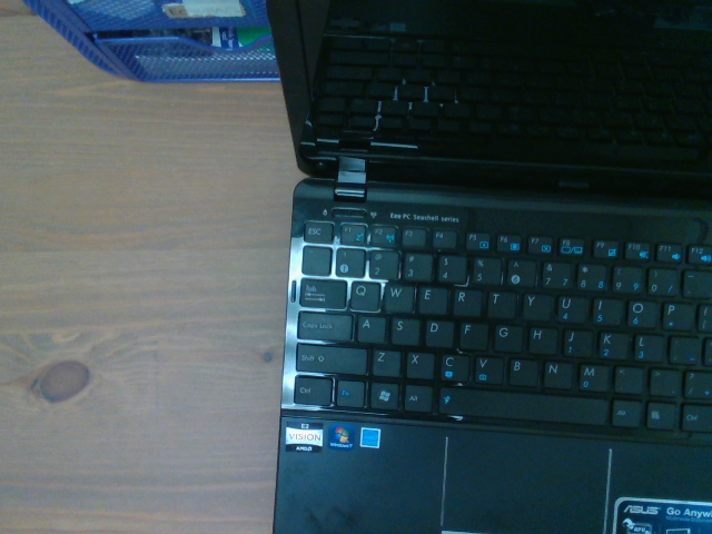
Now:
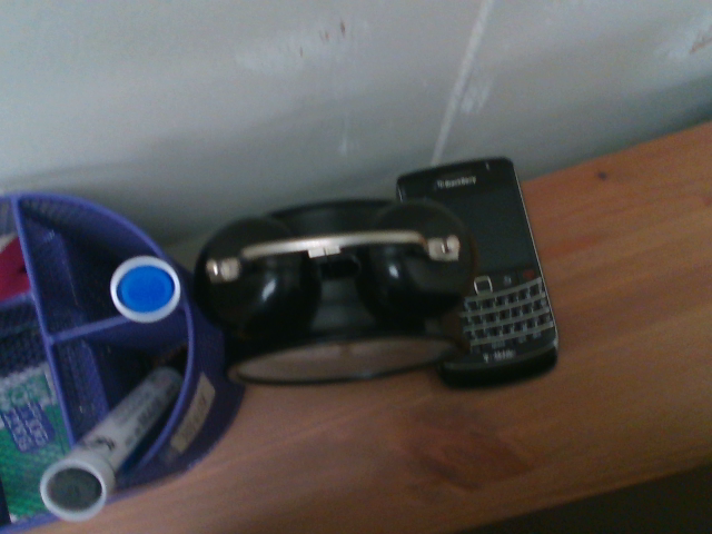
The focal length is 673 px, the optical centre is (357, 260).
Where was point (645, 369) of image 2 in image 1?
out of view
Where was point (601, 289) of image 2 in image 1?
out of view
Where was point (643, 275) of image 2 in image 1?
out of view
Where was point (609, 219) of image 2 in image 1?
out of view
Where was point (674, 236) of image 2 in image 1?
out of view
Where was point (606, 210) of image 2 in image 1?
out of view
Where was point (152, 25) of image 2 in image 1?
out of view
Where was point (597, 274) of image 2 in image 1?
out of view
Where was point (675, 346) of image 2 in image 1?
out of view
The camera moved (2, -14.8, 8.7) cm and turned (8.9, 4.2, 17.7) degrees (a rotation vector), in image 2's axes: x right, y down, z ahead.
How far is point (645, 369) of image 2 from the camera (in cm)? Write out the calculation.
Same point in image 1: out of view, so can't triangulate
Depth by eye ≈ 29.9 cm
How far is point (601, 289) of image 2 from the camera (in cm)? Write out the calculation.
Same point in image 1: out of view, so can't triangulate
Depth by eye ≈ 30.6 cm
